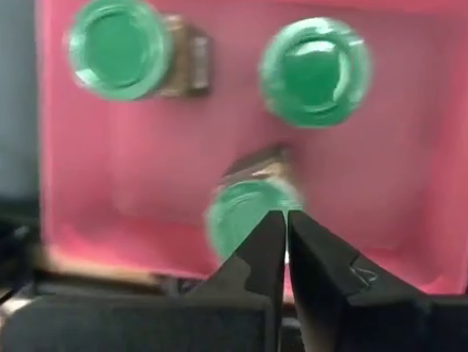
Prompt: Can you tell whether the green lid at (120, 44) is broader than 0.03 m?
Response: Yes

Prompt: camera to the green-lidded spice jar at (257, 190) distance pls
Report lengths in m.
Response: 0.158 m

